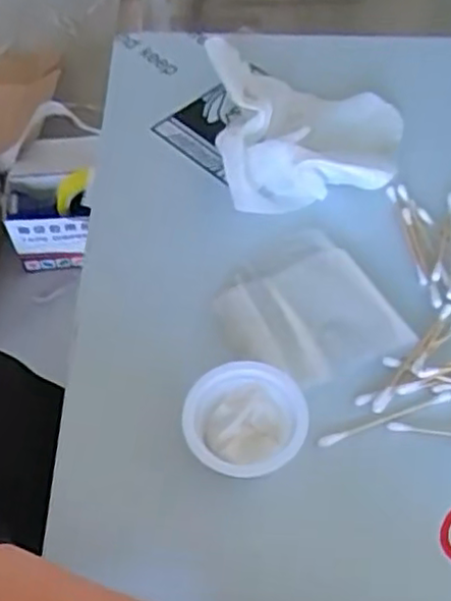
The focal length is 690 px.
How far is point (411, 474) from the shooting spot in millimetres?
310

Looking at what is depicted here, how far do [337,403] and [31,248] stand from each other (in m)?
0.678

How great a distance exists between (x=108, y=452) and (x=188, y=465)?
0.138 feet

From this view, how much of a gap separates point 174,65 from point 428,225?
8.08 inches

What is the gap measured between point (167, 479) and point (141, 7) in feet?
1.217

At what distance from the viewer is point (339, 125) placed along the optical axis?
0.438 meters

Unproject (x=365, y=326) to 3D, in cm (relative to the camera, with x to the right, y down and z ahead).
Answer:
(7.2, 1.3, 35.1)

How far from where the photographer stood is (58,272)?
0.964m

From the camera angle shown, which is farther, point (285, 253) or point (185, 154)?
point (185, 154)

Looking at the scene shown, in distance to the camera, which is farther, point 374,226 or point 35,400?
point 374,226

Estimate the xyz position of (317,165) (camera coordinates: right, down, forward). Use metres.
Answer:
(0.051, -0.074, 0.391)

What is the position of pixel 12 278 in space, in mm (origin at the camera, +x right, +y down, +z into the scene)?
(-287, -27, 963)

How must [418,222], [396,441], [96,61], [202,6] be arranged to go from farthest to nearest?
[96,61]
[202,6]
[418,222]
[396,441]

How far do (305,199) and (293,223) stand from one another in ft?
0.054

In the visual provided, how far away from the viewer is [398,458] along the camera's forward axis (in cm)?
31.5

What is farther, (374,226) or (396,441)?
(374,226)

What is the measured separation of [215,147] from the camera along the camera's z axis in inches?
16.94

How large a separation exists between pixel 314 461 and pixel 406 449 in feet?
0.146

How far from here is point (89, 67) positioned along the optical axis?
49.26 inches

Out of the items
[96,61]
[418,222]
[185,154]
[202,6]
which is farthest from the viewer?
[96,61]

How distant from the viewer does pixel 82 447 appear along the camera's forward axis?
1.109 ft

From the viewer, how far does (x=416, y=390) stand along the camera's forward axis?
1.087 feet

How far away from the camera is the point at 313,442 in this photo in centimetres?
32.2
